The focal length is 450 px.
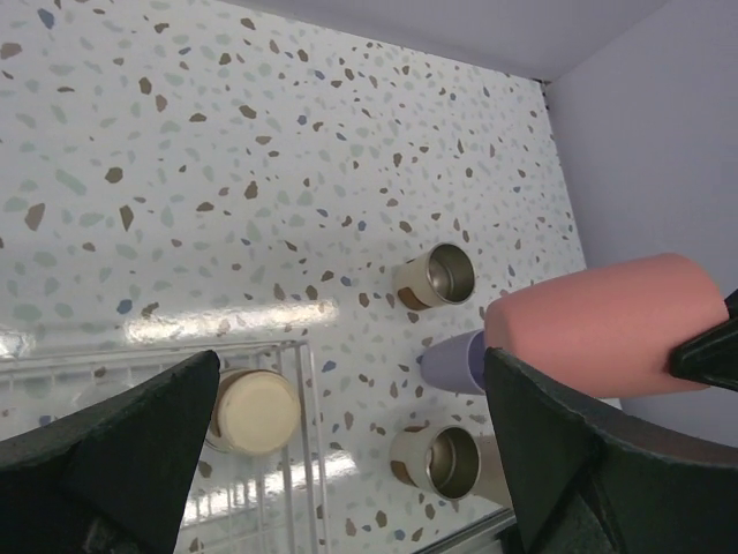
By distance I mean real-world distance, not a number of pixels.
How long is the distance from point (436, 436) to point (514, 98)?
2.132ft

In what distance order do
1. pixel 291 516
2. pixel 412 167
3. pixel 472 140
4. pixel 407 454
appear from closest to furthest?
pixel 291 516 < pixel 407 454 < pixel 412 167 < pixel 472 140

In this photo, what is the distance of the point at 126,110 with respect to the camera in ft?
1.542

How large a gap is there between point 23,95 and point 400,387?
0.504m

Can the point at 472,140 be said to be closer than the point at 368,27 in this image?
No

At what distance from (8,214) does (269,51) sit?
354mm

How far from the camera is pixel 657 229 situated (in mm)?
778

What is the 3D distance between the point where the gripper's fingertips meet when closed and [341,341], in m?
0.398

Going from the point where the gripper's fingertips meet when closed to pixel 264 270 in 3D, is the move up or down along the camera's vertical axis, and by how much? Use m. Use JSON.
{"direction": "up", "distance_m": 0.036}

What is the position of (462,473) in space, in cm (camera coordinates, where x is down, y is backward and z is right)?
(22.3, -51.8, 10.0)

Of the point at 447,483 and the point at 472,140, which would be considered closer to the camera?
the point at 447,483

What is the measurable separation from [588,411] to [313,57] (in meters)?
0.634

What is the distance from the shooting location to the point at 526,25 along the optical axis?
74.2 cm

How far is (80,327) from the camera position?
407mm

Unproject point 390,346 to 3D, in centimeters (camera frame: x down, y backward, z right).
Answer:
(8.4, -57.7, 1.8)

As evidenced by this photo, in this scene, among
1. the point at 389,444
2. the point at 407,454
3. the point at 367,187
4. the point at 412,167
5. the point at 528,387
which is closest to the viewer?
the point at 528,387

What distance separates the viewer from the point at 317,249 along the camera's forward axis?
552 mm

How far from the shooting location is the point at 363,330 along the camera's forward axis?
561 mm

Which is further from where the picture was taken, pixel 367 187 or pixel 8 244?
pixel 367 187

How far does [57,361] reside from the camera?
0.393 meters

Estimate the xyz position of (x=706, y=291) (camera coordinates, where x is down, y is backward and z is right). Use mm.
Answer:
(5, -221, 164)

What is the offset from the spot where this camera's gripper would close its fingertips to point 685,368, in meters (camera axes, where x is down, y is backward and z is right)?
(0.018, -0.064, 0.156)

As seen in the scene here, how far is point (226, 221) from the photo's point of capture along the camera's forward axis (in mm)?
501

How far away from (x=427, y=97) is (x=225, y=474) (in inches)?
23.67

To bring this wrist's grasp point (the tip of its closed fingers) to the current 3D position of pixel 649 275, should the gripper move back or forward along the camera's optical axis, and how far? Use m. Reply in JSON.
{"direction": "forward", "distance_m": 0.083}

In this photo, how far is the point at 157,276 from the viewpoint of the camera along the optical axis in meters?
0.451

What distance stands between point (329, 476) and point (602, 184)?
0.728m
